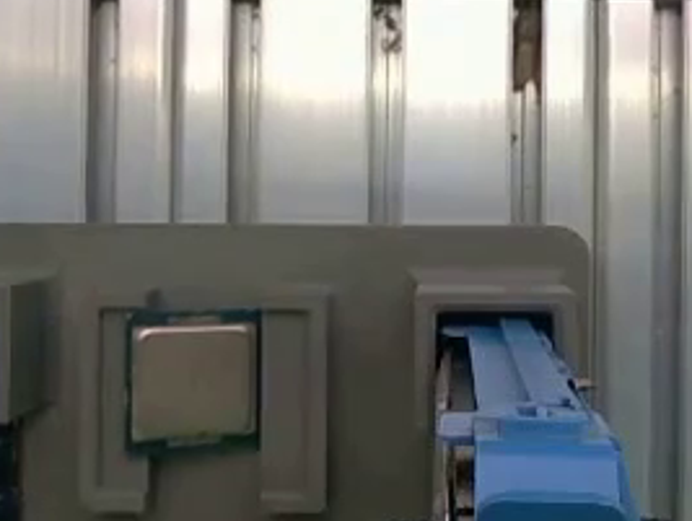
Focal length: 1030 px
Q1. Check whether the distance from the camera to point (x=333, y=50) exceeds 5 in.
(A) Yes
(B) No
A1. A

Q2. More than 6 in between the camera and point (x=68, y=117)?
(A) Yes
(B) No
A2. A

Q3. closer one? point (x=522, y=346) / point (x=397, y=55)
(A) point (x=397, y=55)
(B) point (x=522, y=346)
A3. B

Q4. Find the depth of point (x=195, y=66).
(A) 12 in
(B) 21 in
A4. A

